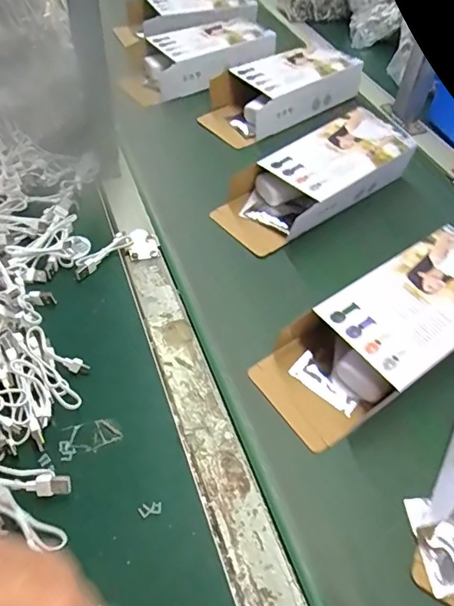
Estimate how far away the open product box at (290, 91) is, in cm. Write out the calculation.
Edges: (200, 124), (356, 58)
True size: about 25.5 cm
Apparent size = sqrt((356 - 200)^2 + (124 - 58)^2) = 169 px
Focal length: about 460 px
Depth = focal length * true size / apparent size = 460 * 25.5 / 169 = 69.4 cm
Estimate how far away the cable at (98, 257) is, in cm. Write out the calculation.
Edges: (75, 273), (130, 237)
True size: about 6.9 cm
Apparent size = sqrt((130 - 75)^2 + (273 - 237)^2) = 66 px
Depth = focal length * true size / apparent size = 460 * 6.9 / 66 = 48.1 cm
